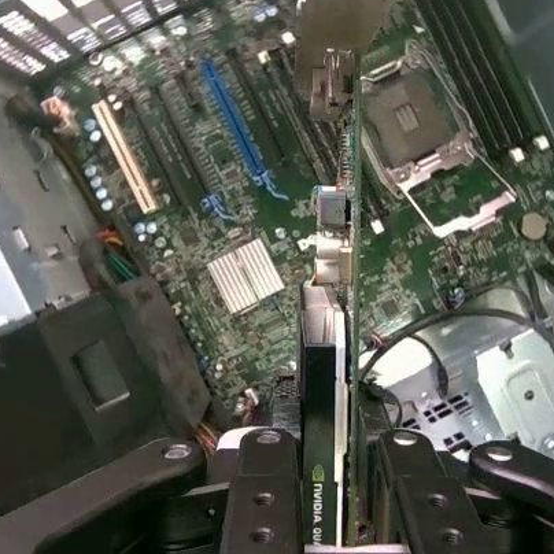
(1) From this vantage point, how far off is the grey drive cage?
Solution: 32.4cm.
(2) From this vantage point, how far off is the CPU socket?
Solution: 39.8cm.
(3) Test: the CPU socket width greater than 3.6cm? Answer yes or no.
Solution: Yes.
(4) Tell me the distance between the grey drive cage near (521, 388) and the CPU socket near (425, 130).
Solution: 18.9cm.
